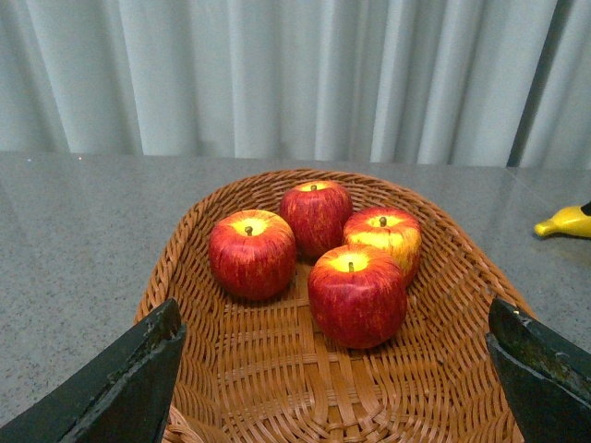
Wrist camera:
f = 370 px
tool-frame up/down offset to the wicker basket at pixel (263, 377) - 6 inches down
lateral correction for the yellow banana - Right
the wicker basket left/right of gripper - Left
